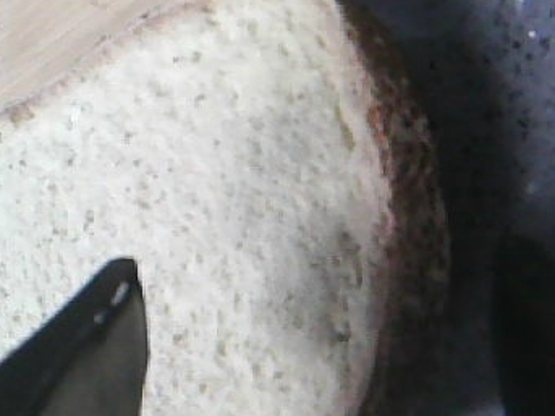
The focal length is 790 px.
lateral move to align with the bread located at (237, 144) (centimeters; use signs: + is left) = +2
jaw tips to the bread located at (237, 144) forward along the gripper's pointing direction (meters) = 0.05
